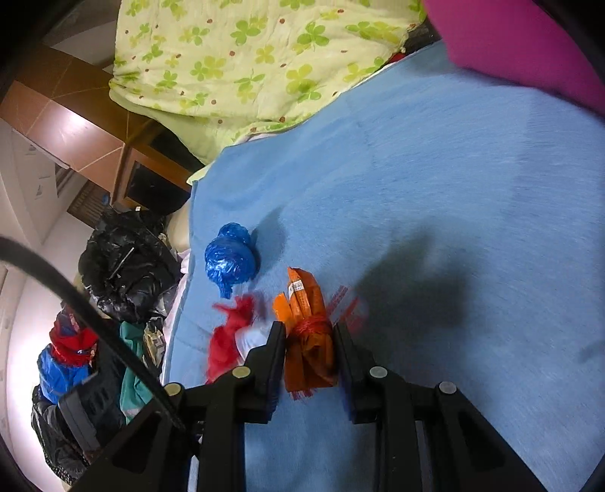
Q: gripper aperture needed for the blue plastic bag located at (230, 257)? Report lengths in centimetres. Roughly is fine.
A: about 8 centimetres
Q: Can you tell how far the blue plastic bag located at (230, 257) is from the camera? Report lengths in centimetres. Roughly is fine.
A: about 27 centimetres
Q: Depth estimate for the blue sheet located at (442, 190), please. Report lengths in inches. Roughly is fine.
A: about 6 inches
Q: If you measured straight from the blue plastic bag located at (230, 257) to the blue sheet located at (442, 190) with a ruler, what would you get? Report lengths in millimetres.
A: about 232 millimetres
